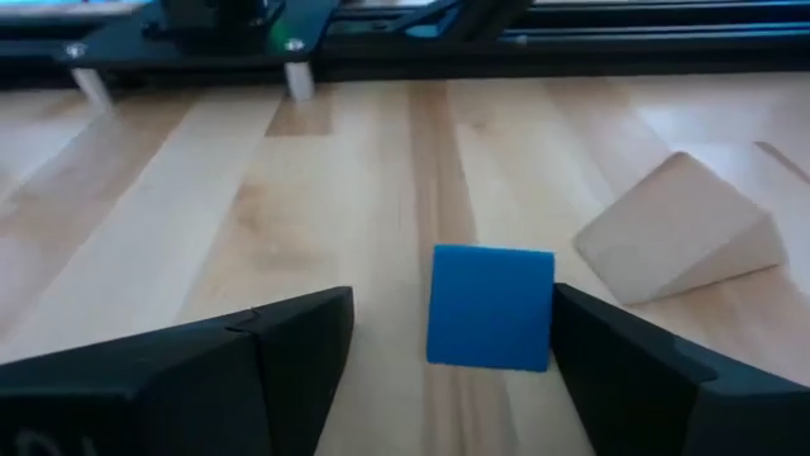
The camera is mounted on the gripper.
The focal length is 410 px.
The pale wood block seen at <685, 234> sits 0.113 m from the camera.
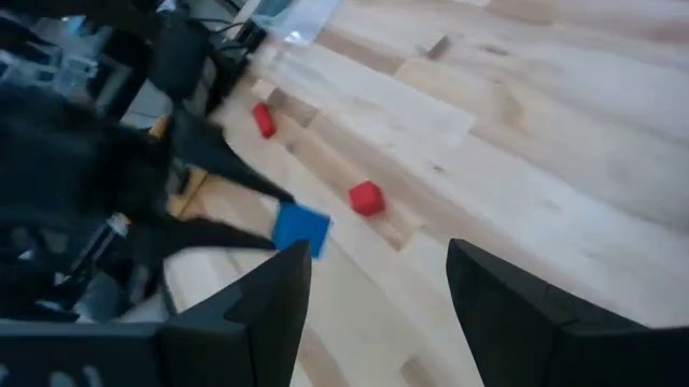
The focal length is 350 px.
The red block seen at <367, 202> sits 0.403 m from the camera.
